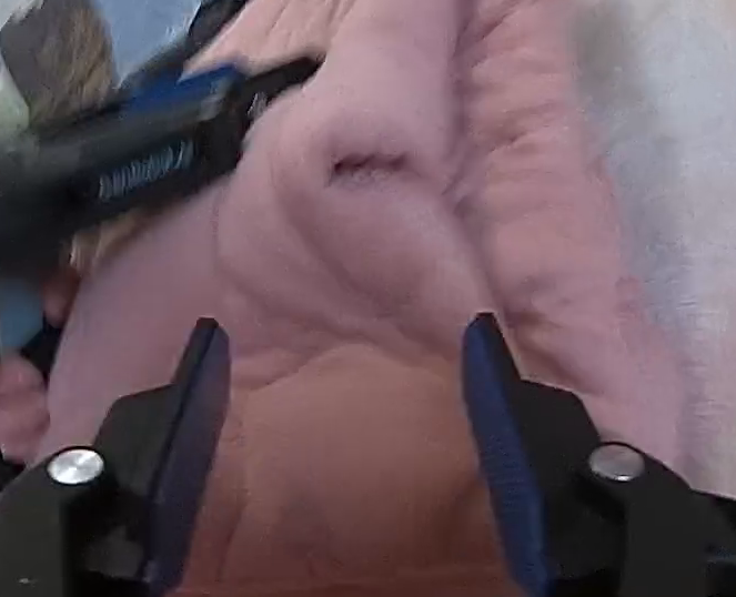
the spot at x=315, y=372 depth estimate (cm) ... 14.4
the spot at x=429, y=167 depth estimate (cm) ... 14.5
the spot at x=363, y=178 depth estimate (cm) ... 14.0
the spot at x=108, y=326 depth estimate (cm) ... 17.9
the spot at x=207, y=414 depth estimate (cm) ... 10.6
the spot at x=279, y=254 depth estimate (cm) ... 14.7
